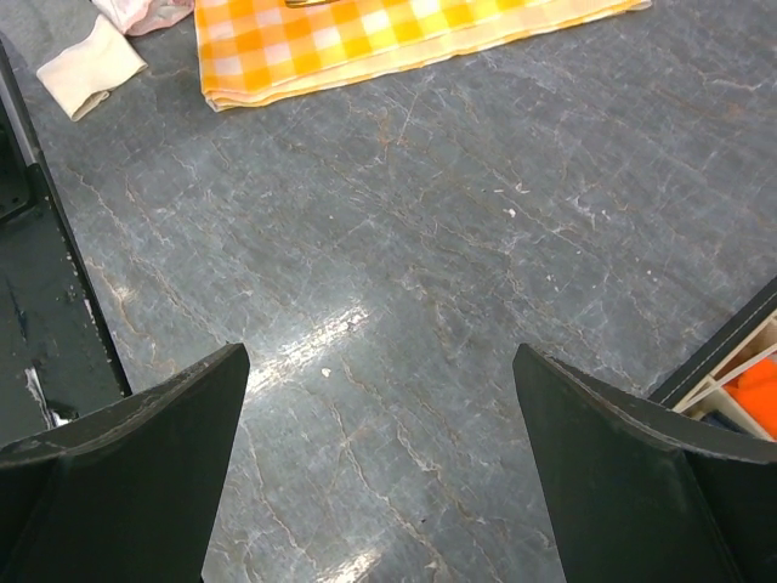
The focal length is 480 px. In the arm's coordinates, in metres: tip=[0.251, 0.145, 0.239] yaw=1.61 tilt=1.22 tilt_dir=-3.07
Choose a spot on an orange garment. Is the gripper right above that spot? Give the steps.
Orange garment: pixel (754, 389)
Going straight down, the gripper lands at: (410, 422)
Gap right in the picture: about 0.218 m
Gap up in the picture: about 0.010 m
Picture right, in the arm's axes = (cos(yaw), sin(yaw)) = (cos(1.61), sin(1.61)) = (-0.039, 0.999)
Picture up, in the arm's axes = (-sin(yaw), cos(yaw)) = (-0.999, -0.039)
Move = gap right * picture right + gap up * picture up = 0.218 * (-0.039, 0.999) + 0.010 * (-0.999, -0.039) = (-0.018, 0.217) m
Target = tip + move = (0.251, 0.145) + (-0.018, 0.217) = (0.233, 0.362) m
Length of the move = sqrt((-0.018)^2 + 0.217^2) = 0.218 m
Lined up (within 0.02 m)? 0.218 >= 0.02, so no
